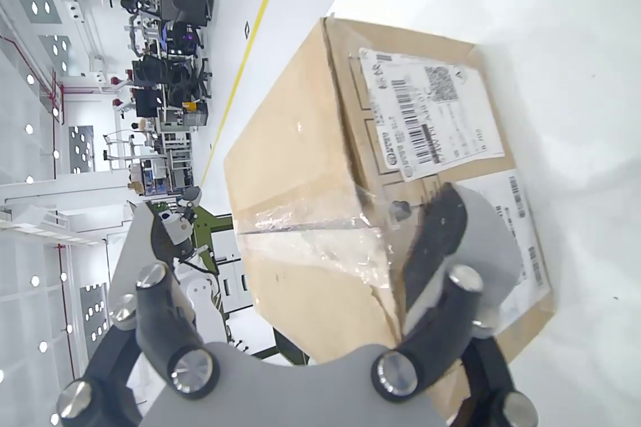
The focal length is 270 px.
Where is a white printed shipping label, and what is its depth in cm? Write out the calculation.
Pixel: (431, 109)
Edge pixels: (417, 57), (447, 168)
Apparent size = √((447 - 417)² + (168 - 57)²) = 115 px
True size ≈ 7.7 cm
Distance from the camera = focal length · true size / apparent size = 270 · 7.7 / 115 = 18.1 cm
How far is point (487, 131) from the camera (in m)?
0.201
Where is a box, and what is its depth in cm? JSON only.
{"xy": [316, 175], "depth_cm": 18.3}
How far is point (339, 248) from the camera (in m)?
0.178
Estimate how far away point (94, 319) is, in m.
5.957
